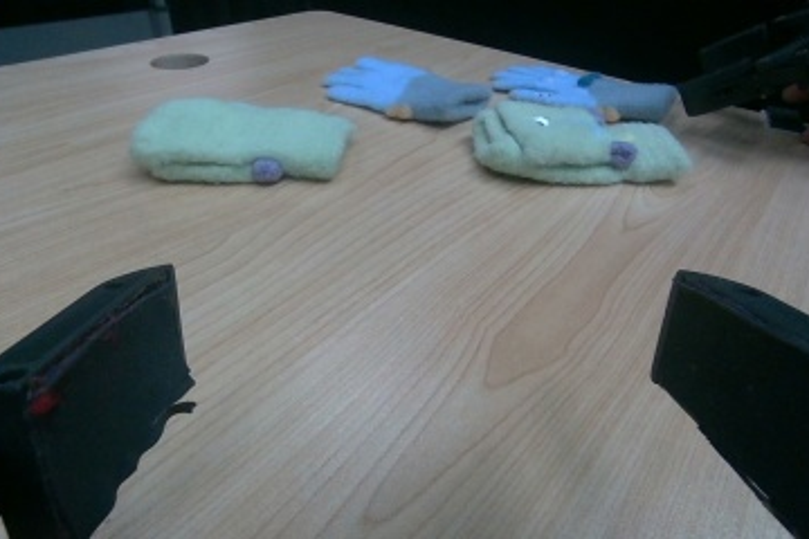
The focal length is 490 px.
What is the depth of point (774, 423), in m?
0.066
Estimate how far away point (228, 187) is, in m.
0.257
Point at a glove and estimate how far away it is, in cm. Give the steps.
Location: (630, 102)
Opposite edges: (492, 80), (670, 107)
Apparent size = sqrt((670 - 492)**2 + (107 - 80)**2) = 180 px
True size ~ 12.9 cm
Depth = focal length * true size / apparent size = 490 * 12.9 / 180 = 35.1 cm
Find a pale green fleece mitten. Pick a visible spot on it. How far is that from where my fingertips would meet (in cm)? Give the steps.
Where the fingertips would meet: pixel (414, 302), depth ~ 11.4 cm
Pale green fleece mitten: pixel (542, 142), depth ~ 26.1 cm
Ahead = object depth - fingertip depth = 26.1 - 11.4 = 14.7 cm
Right of the fingertips ~ 8.1 cm
Down from the fingertips ~ -7.6 cm
Distance = sqrt(ahead**2 + right**2 + down**2) = sqrt(14.7**2 + 8.1**2 + (-7.6)**2) = 18.4 cm
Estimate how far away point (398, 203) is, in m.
0.250
